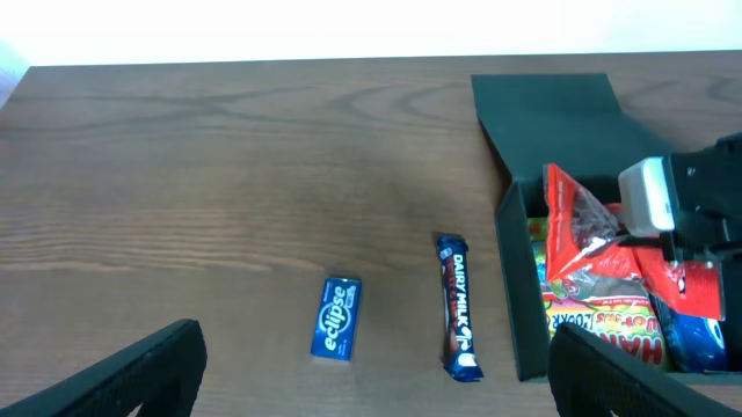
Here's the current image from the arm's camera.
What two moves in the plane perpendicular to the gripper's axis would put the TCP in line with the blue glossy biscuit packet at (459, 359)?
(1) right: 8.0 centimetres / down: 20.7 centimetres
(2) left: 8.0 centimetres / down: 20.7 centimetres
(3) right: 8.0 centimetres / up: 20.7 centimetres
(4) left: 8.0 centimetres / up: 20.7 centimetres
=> 1
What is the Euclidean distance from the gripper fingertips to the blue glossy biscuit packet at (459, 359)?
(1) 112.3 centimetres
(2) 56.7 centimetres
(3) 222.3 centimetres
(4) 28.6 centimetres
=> 4
